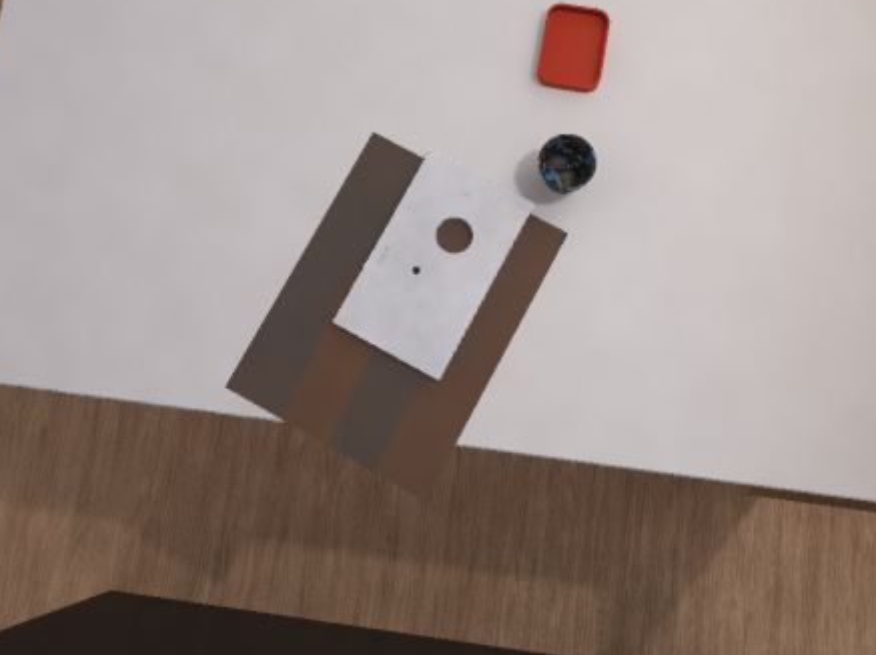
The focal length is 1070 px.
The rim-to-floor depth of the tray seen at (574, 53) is 1.3 cm.
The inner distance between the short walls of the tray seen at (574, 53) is 8.8 cm.
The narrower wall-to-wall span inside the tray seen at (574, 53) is 6.4 cm.
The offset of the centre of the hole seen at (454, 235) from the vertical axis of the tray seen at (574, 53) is 25.0 cm.
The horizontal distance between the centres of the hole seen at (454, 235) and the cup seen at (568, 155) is 13.7 cm.
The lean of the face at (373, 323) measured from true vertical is 90 deg.
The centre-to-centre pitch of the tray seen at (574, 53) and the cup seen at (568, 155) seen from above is 14.4 cm.
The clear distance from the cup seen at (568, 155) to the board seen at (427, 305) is 2.3 cm.
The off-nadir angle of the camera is 7 deg.
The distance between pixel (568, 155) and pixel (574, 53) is 12.0 cm.
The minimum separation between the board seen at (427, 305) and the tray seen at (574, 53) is 12.6 cm.
